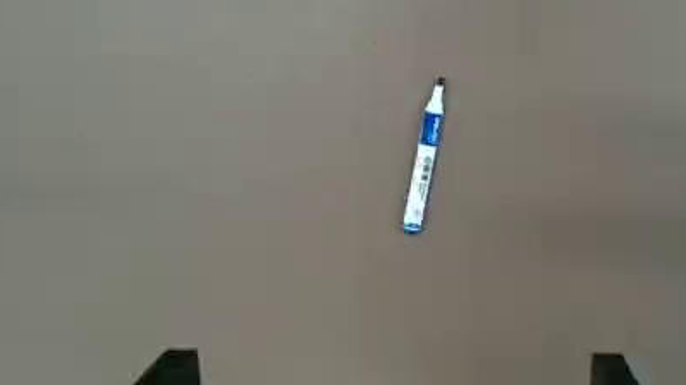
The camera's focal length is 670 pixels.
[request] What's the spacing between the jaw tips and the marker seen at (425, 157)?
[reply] 0.414 meters
